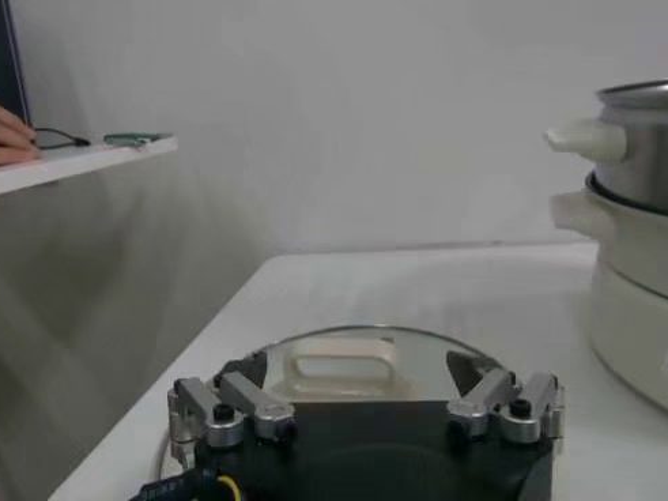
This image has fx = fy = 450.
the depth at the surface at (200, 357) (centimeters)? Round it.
46 centimeters
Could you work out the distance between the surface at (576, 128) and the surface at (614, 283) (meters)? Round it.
0.12 meters
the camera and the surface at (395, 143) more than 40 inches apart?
no
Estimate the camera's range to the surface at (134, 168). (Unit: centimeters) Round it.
75 centimeters
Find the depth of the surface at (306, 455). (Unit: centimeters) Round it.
15 centimeters
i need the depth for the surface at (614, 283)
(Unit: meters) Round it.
0.34 meters
